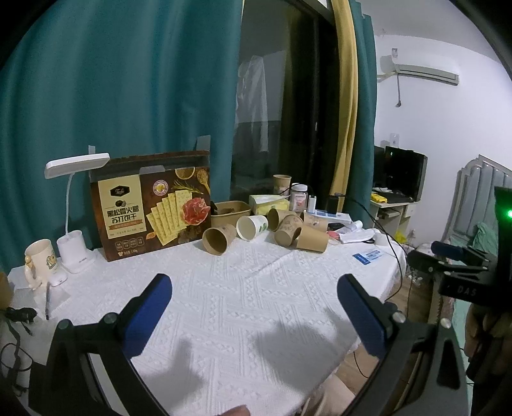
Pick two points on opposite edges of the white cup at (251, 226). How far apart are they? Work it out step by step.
Actual size ≈ 7.0 cm
Opposite edges: (251, 215), (252, 239)
Apparent size = √((252 - 251)² + (239 - 215)²) = 24 px
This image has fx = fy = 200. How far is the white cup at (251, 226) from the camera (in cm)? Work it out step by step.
Distance = focal length · actual size / apparent size = 200 · 7.0 / 24 = 58.3 cm
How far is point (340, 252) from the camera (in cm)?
52.8
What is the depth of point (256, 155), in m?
1.508
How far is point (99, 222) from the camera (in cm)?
37.9
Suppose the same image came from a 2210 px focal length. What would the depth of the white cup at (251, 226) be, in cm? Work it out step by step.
Distance = focal length · actual size / apparent size = 2210 · 7.0 / 24 = 644.6 cm
